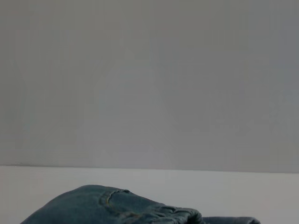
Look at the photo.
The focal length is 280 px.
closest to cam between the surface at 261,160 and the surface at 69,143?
the surface at 261,160

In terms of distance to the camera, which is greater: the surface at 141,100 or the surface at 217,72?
the surface at 141,100

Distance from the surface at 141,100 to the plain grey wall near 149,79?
0.045 m

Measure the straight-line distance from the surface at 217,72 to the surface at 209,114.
0.070 m

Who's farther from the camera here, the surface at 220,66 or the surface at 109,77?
the surface at 109,77

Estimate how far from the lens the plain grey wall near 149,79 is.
0.470 m

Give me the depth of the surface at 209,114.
0.445 m

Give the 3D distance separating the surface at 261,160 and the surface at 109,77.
0.287 m

